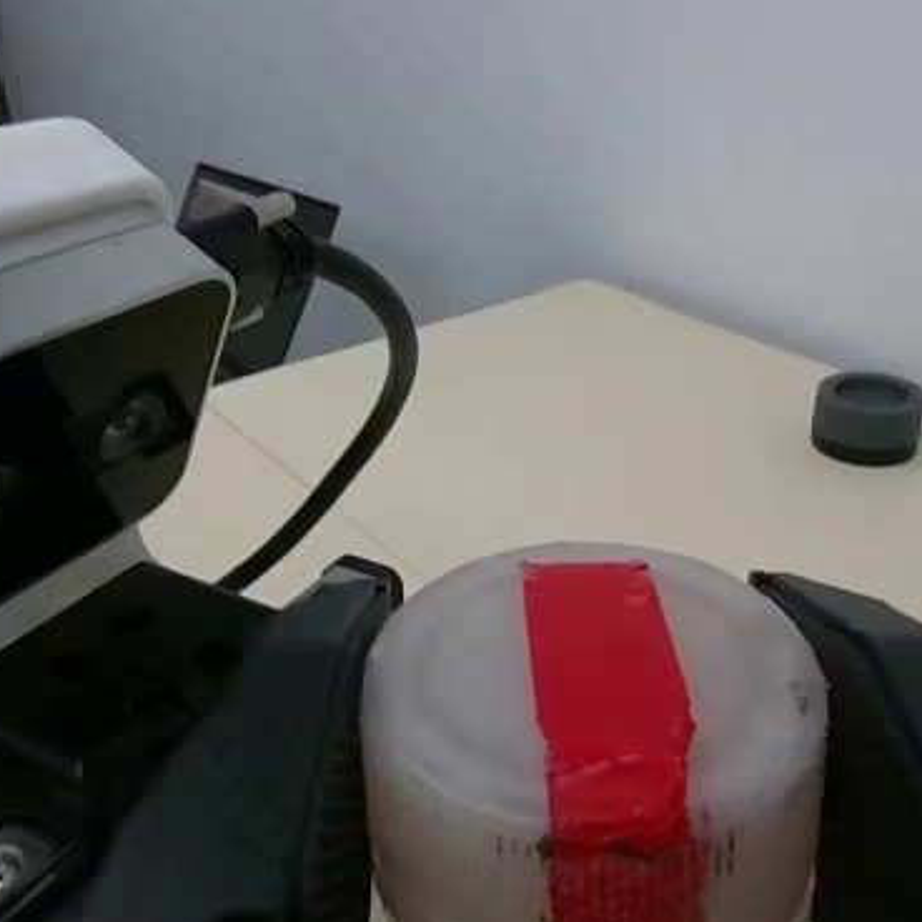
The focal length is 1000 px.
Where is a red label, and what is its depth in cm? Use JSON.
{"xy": [610, 677], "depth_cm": 7.7}
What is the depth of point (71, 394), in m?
0.101
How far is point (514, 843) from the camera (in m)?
0.069
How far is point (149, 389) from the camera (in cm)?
11.3
